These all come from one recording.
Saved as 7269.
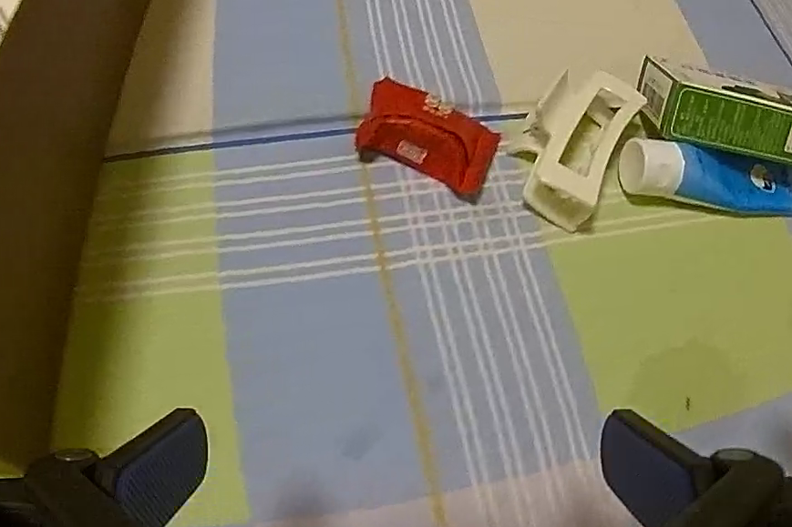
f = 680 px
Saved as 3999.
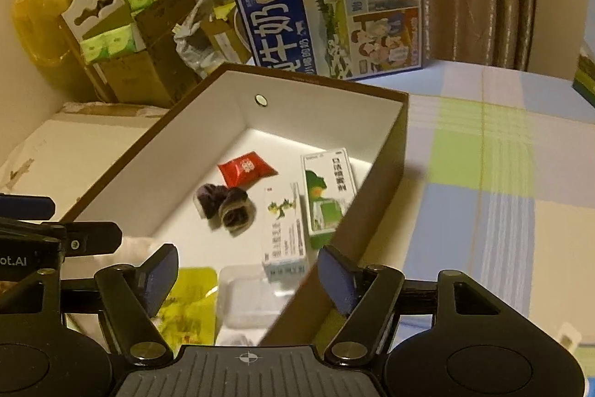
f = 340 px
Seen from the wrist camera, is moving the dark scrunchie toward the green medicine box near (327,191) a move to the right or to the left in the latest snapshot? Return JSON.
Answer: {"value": "right"}
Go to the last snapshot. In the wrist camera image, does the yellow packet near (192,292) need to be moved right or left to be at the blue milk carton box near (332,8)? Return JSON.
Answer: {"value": "right"}
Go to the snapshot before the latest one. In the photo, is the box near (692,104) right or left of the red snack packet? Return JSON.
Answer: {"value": "right"}
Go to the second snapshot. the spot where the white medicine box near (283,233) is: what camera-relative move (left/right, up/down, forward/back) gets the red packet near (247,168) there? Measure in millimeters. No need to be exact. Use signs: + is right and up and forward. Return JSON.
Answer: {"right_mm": 34, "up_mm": -59, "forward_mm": -106}
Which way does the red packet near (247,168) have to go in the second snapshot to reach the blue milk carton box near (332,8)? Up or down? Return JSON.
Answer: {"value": "up"}
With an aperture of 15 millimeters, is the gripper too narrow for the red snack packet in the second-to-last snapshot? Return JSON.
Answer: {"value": true}
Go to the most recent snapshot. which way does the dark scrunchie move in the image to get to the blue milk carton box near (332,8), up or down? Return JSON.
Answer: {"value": "up"}
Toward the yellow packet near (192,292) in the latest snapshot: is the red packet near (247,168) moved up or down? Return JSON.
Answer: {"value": "down"}
